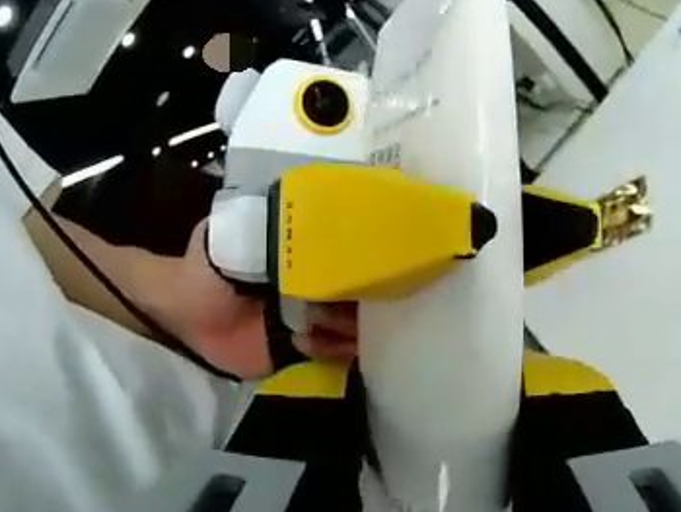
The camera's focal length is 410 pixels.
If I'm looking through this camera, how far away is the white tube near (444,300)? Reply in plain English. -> Approximately 7.7 cm.
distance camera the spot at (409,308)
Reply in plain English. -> Approximately 8.5 cm.
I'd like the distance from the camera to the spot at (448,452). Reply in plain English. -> Around 7.7 cm.
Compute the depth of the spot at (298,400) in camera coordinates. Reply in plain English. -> Close to 9.3 cm.
